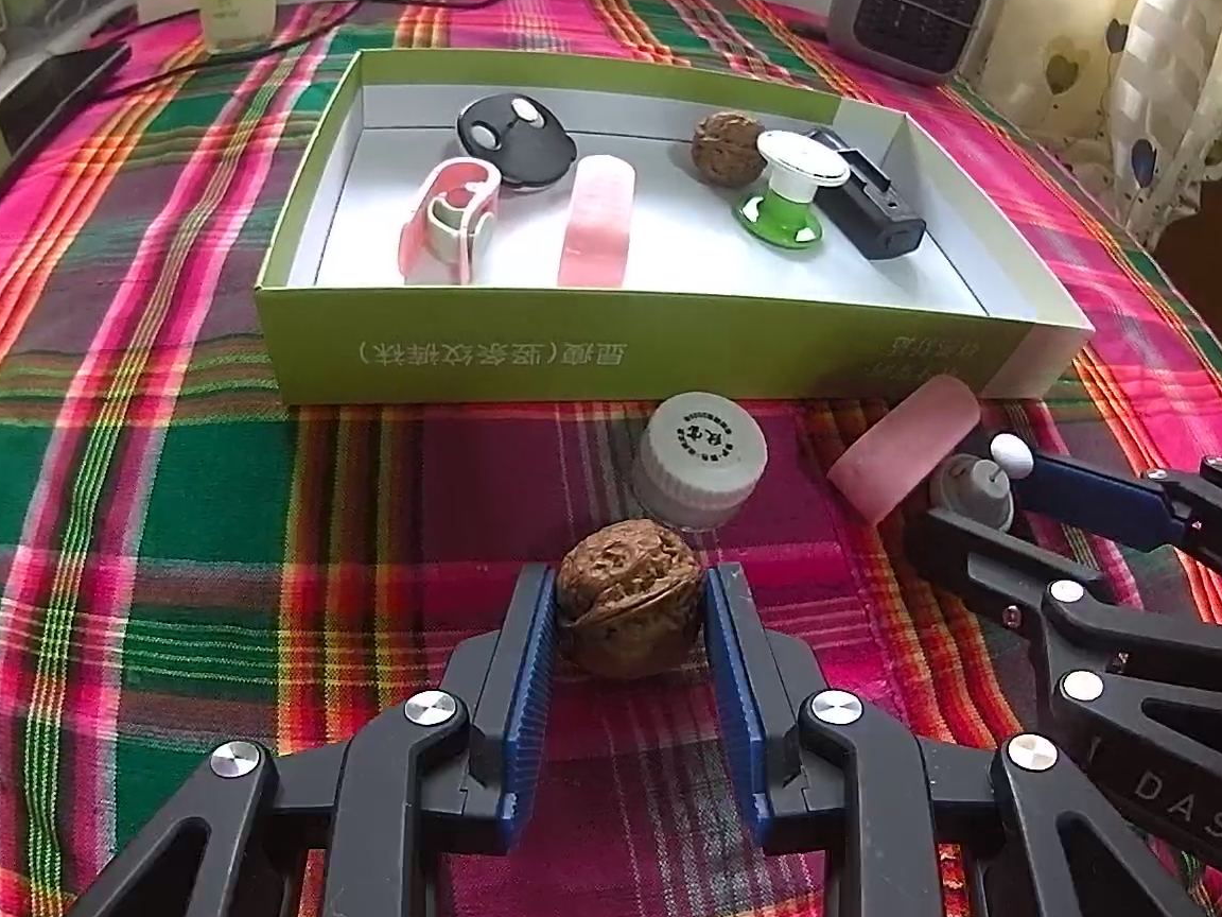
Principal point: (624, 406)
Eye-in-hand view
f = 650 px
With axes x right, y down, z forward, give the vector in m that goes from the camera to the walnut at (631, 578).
(0.001, 0.028, 0.109)
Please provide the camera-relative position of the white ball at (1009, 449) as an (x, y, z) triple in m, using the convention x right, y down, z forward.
(0.091, 0.008, 0.138)
